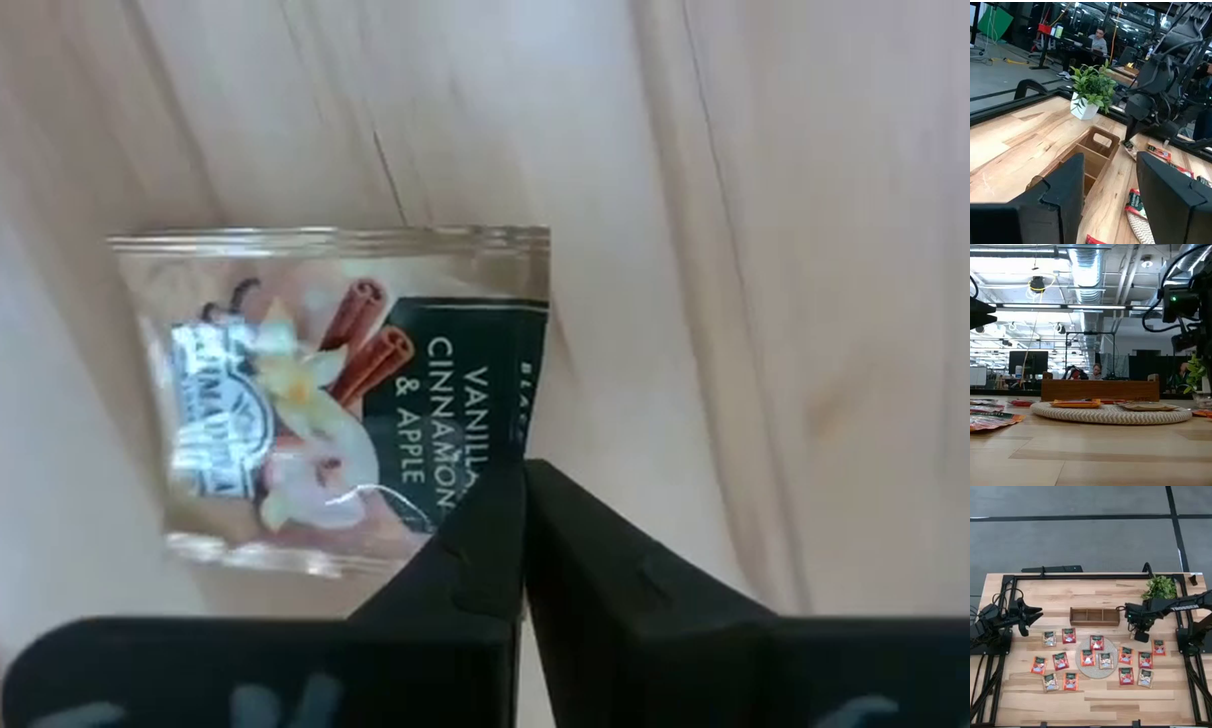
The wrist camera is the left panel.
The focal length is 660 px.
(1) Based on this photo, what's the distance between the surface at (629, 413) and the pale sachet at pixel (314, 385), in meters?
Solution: 0.064 m
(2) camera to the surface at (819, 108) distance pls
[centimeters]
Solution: 12.4 cm
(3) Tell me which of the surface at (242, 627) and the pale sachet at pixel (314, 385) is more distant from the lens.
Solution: The pale sachet at pixel (314, 385)
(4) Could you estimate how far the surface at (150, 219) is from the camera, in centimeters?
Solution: 11.5 cm
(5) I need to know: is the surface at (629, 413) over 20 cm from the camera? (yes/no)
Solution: No
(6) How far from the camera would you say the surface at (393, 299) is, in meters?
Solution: 0.116 m
